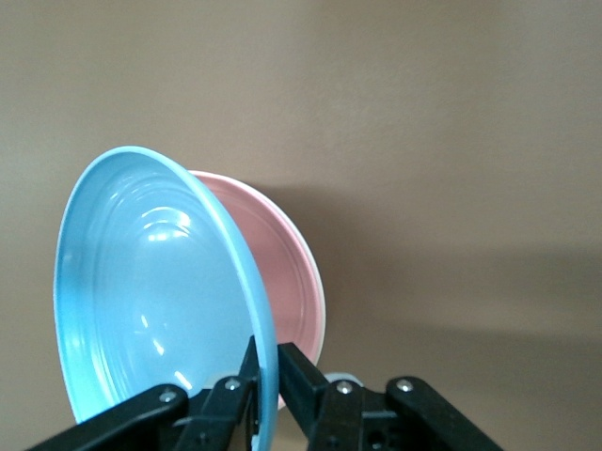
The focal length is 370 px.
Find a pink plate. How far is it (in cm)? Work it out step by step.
Pixel: (293, 268)
Opposite edges: (234, 180), (321, 348)
Size in pixels = √((321 - 234)² + (348 - 180)²) = 189 px
Physical size ≈ 13.5 cm
Distance = focal length × physical size / size in pixels = 370 × 13.5 / 189 = 26.4 cm
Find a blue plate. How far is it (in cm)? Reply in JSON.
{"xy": [151, 282], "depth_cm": 20.3}
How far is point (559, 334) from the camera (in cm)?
22.1
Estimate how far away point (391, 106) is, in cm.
24.2
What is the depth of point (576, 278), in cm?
21.5
